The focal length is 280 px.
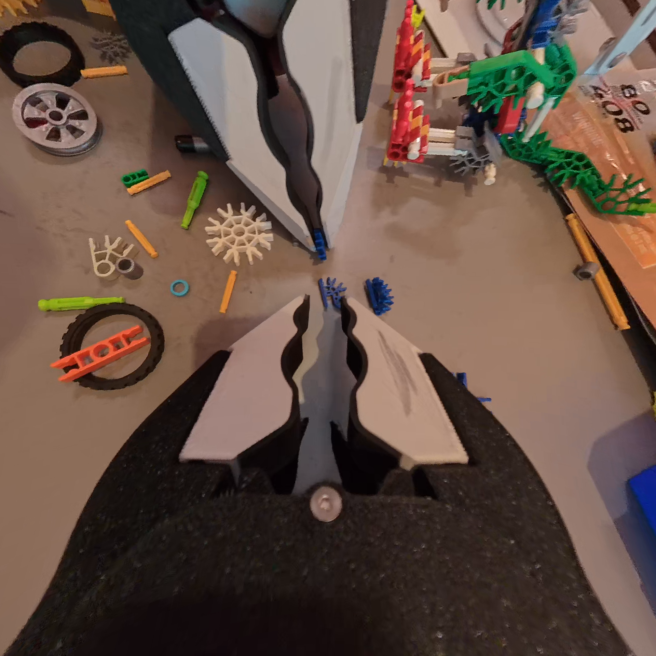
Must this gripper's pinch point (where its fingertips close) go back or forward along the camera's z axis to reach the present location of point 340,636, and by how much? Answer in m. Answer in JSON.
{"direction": "back", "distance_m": 0.115}

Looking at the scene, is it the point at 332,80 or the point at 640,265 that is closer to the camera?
the point at 332,80

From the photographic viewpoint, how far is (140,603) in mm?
40

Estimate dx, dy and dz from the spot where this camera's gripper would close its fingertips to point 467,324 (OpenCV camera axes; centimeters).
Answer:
(8.8, 1.2, 2.1)

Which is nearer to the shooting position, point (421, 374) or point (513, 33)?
point (421, 374)

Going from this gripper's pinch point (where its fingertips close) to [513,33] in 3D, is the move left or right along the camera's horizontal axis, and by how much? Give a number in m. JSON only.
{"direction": "right", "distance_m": 0.099}

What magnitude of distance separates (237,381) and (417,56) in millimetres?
215

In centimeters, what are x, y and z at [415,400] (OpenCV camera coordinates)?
(2.5, 2.0, 7.8)

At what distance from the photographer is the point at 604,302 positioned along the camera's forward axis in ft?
0.621

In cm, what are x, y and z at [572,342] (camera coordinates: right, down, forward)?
(16.0, 1.0, 18.0)

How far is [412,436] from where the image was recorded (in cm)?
6.8

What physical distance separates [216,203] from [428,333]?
0.153 m

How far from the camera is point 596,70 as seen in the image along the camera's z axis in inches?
8.39

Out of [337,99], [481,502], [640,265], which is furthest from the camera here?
[640,265]

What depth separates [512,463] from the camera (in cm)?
6.3

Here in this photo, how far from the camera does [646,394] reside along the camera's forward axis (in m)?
0.179

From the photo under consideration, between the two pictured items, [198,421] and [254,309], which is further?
[254,309]

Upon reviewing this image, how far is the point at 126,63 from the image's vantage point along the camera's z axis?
179mm

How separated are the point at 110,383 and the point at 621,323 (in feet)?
1.002

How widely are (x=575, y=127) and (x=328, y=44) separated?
21.1 centimetres

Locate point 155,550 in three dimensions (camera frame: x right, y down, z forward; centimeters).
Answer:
(-2.8, 3.7, 4.5)

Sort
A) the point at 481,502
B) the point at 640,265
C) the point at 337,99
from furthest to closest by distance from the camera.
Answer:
the point at 640,265 > the point at 337,99 > the point at 481,502

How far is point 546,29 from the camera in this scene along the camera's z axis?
0.394 ft

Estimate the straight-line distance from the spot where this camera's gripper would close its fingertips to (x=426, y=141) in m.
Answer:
0.111

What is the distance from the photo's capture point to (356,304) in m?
0.124

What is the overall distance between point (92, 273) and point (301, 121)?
0.530 ft

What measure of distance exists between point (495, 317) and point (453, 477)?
0.148 metres
